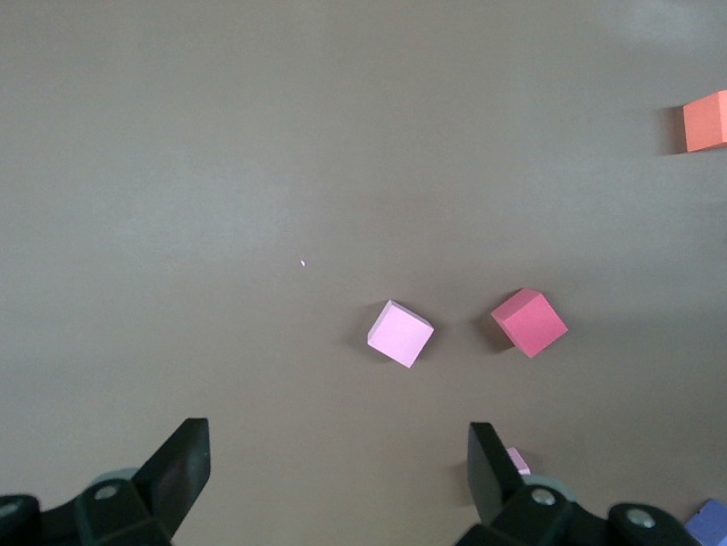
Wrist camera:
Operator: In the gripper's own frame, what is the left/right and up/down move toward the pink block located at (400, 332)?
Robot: To center the pink block located at (400, 332) on the tool axis, the gripper moves 0.051 m to the right and 0.041 m down.
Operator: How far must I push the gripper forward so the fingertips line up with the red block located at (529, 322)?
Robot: Roughly 0.389 m.
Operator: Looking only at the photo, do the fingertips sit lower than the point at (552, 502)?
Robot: No.
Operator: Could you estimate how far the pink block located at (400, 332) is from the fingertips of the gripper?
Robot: The fingertips are 0.394 m from the pink block located at (400, 332).
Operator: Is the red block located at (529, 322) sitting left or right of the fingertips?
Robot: Right for the red block located at (529, 322).
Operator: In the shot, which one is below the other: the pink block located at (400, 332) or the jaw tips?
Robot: The jaw tips appear below the pink block located at (400, 332) in the shot.
